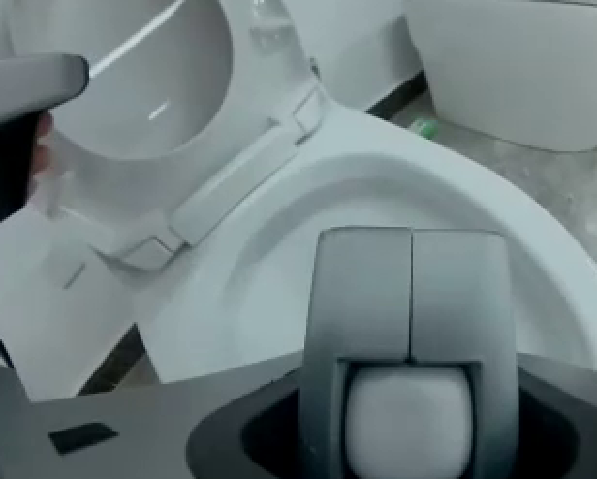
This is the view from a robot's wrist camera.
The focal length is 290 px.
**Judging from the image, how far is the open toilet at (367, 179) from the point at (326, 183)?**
5.4 cm

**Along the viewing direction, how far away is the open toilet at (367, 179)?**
34.0 cm

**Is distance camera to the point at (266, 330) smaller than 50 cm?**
yep

